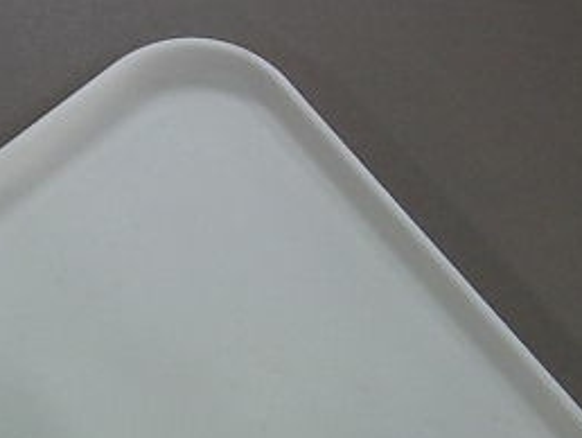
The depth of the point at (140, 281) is 11.3 inches.
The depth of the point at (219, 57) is 11.8 inches.
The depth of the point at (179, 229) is 11.5 inches.
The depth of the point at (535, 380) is 11.3 inches.
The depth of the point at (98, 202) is 11.5 inches.
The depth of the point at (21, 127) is 11.7 inches.
